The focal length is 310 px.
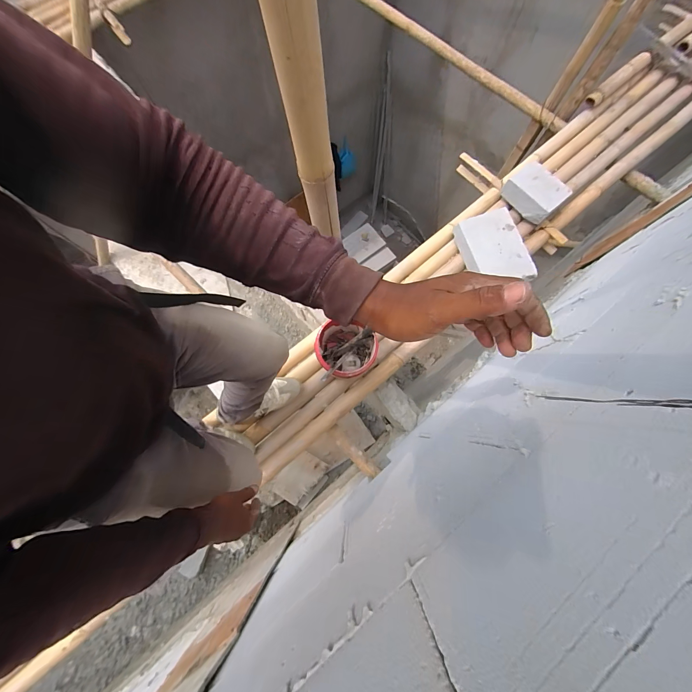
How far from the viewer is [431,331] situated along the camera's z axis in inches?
10.10

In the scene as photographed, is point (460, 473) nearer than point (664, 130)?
Yes

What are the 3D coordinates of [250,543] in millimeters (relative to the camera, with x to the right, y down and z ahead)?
(-464, 958, 1510)

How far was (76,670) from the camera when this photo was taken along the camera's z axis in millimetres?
1380

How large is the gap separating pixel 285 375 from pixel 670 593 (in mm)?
1046

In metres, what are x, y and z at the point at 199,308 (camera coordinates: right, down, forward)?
(-0.265, -0.068, 0.564)

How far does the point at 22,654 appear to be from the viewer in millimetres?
265

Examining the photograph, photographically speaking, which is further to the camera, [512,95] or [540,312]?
[512,95]

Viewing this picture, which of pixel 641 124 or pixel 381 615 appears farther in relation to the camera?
pixel 641 124

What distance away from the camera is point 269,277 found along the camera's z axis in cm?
30.3

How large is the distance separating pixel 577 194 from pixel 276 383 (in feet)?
4.47

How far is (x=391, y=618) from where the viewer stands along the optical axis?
11.34 inches

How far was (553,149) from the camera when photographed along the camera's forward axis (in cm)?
130.1

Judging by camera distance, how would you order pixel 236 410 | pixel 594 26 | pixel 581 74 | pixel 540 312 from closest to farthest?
1. pixel 540 312
2. pixel 236 410
3. pixel 594 26
4. pixel 581 74

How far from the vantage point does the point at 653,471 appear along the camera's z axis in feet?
0.70

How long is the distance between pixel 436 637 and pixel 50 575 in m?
0.36

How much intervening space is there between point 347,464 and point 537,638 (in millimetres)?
1506

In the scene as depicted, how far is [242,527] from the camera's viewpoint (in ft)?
1.77

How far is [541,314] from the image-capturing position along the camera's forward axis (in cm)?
25.9

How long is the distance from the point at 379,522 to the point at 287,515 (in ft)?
3.96

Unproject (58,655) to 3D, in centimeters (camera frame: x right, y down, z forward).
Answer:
(-81.4, 87.6, 88.1)

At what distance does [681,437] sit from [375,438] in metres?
1.48

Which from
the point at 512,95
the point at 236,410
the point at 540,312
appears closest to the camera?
the point at 540,312
